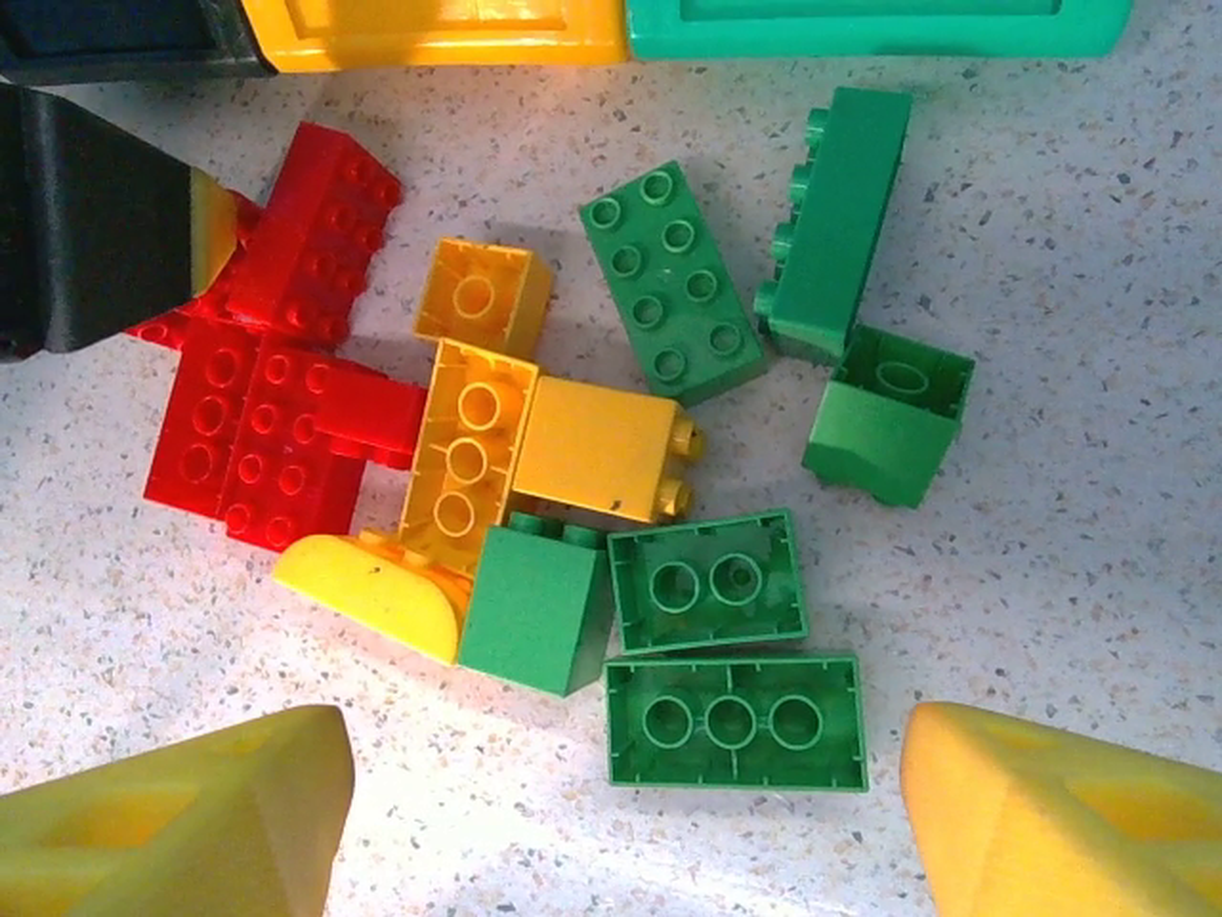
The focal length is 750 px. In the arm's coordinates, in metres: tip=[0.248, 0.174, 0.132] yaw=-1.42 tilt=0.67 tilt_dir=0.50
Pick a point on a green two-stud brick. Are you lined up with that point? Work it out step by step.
Green two-stud brick: at (707, 579)
Going straight down, the gripper lands at: (728, 664)
Offset right in the picture ≈ -0.005 m
Offset up in the picture ≈ 0.022 m
Picture right, in the arm's axes = (cos(yaw), sin(yaw)) = (cos(-1.42), sin(-1.42)) = (0.150, -0.989)
Picture up, in the arm's axes = (-sin(yaw), cos(yaw)) = (0.989, 0.150)
Move = offset right × picture right + offset up × picture up = -0.005 × (0.150, -0.989) + 0.022 × (0.989, 0.150) = (0.021, 0.008) m
Goal = tip + move = (0.248, 0.174) + (0.021, 0.008) = (0.269, 0.182) m
Distance to move = √(0.021² + 0.008²) = 0.022 m
Lined up (within 0.02 m)? 0.022 ≥ 0.02, so no
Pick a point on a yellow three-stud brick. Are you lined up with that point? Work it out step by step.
Yellow three-stud brick: at (468, 459)
Going straight down, the gripper lands at: (728, 664)
Offset right in the picture ≈ -0.071 m
Offset up in the picture ≈ 0.056 m
Picture right, in the arm's axes = (cos(yaw), sin(yaw)) = (cos(-1.42), sin(-1.42)) = (0.150, -0.989)
Picture up, in the arm's axes = (-sin(yaw), cos(yaw)) = (0.989, 0.150)
Move = offset right × picture right + offset up × picture up = -0.071 × (0.150, -0.989) + 0.056 × (0.989, 0.150) = (0.045, 0.079) m
Goal = tip + move = (0.248, 0.174) + (0.045, 0.079) = (0.293, 0.253) m
Distance to move = √(0.045² + 0.079²) = 0.091 m
Lined up (within 0.02 m)? 0.091 ≥ 0.02, so no
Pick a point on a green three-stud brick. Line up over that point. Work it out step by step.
Green three-stud brick: at (736, 721)
Going straight down, the gripper lands at: (728, 664)
Offset right in the picture ≈ 0.001 m
Offset up in the picture ≈ -0.013 m
Picture right, in the arm's axes = (cos(yaw), sin(yaw)) = (cos(-1.42), sin(-1.42)) = (0.150, -0.989)
Picture up, in the arm's axes = (-sin(yaw), cos(yaw)) = (0.989, 0.150)
Move = offset right × picture right + offset up × picture up = 0.001 × (0.150, -0.989) + (-0.013) × (0.989, 0.150) = (-0.013, -0.003) m
Goal = tip + move = (0.248, 0.174) + (-0.013, -0.003) = (0.235, 0.171) m
Distance to move = √((-0.013)² + (-0.003)²) = 0.013 m
Lined up already (within 0.02 m)? 0.013 < 0.02, so yes
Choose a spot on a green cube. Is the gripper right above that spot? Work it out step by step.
Green cube: at (535, 606)
Going straight down, the gripper lands at: (728, 664)
Offset right in the picture ≈ -0.047 m
Offset up in the picture ≈ 0.015 m
Picture right, in the arm's axes = (cos(yaw), sin(yaw)) = (cos(-1.42), sin(-1.42)) = (0.150, -0.989)
Picture up, in the arm's axes = (-sin(yaw), cos(yaw)) = (0.989, 0.150)
Move = offset right × picture right + offset up × picture up = -0.047 × (0.150, -0.989) + 0.015 × (0.989, 0.150) = (0.008, 0.049) m
Goal = tip + move = (0.248, 0.174) + (0.008, 0.049) = (0.256, 0.223) m
Distance to move = √(0.008² + 0.049²) = 0.050 m
Lined up (within 0.02 m)? 0.050 ≥ 0.02, so no
